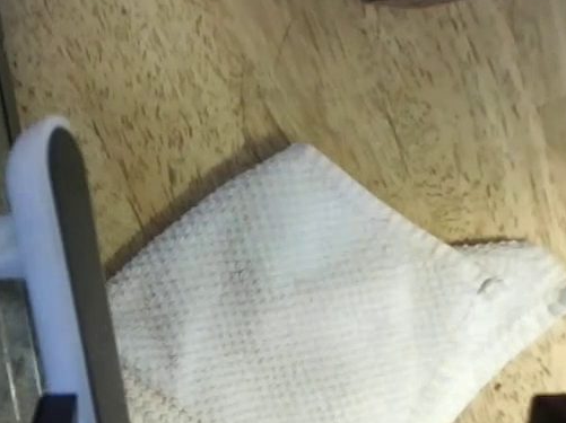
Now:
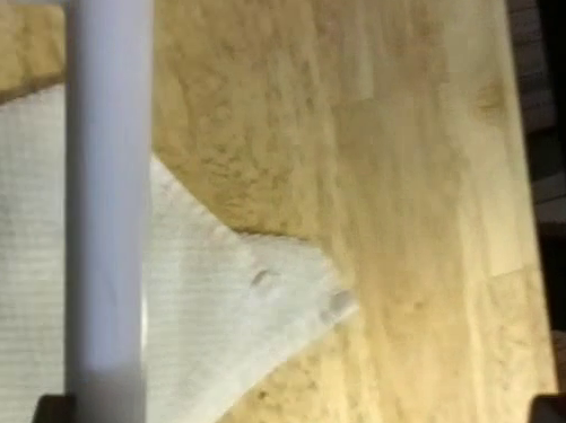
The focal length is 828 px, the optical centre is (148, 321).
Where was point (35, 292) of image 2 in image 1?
[284, 335]
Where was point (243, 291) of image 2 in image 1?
[470, 300]
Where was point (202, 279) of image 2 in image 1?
[430, 296]
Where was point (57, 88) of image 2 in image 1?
[280, 155]
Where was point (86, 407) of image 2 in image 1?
moved
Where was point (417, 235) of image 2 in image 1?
out of view
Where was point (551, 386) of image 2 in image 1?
out of view
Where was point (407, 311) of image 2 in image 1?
out of view
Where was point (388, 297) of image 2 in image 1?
out of view
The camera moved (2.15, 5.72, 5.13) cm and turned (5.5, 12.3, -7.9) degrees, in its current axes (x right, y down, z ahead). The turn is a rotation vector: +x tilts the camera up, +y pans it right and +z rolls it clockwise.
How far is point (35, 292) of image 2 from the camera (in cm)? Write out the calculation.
Match in image 1: (284, 335)
Lens distortion: small
Without the rotation = (284, 335) rotated by (-5.5, -12.3, 7.9) degrees = (97, 421)
Shift in y = 421 - 292 = 129 px
Pixels from centre = 421 - 321 = 100 px
Depth = (focal length · move down - pixels from centre · move ahead) / shift = (828 · 5.72 - 100 · 5.13) / 129 = (4736.16 - 513) / 129 = 4223.16 / 129 = 32.7 cm
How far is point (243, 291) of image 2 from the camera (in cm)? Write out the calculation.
Match in image 1: (470, 300)
Lens distortion: small
Without the rotation = (470, 300) rotated by (-5.5, -12.3, 7.9) degrees = (274, 409)
Shift in y = 409 - 291 = 118 px
Pixels from centre = 409 - 321 = 88 px
Depth = (focal length · move down - pixels from centre · move ahead) / shift = (828 · 5.72 - 88 · 5.13) / 118 = (4736.16 - 451.44) / 118 = 4284.72 / 118 = 36.3 cm
